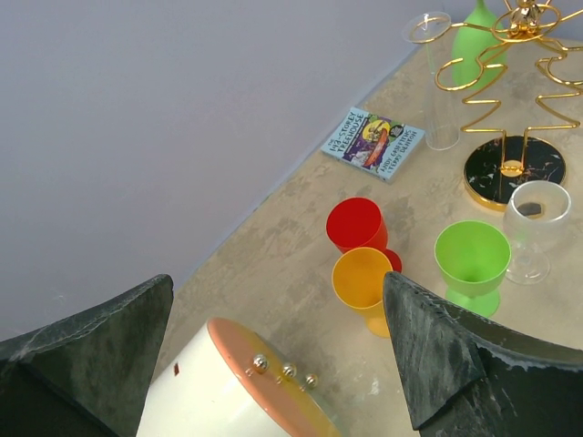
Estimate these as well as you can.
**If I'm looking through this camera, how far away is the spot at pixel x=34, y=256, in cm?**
59.7 cm

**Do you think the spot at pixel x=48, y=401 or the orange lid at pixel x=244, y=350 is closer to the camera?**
The spot at pixel x=48, y=401

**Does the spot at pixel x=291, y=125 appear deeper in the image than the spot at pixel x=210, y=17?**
Yes

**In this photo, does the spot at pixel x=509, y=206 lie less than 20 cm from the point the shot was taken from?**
No

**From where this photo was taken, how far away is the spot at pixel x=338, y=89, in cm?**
83.7 cm

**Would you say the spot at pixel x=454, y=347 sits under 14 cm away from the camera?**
Yes

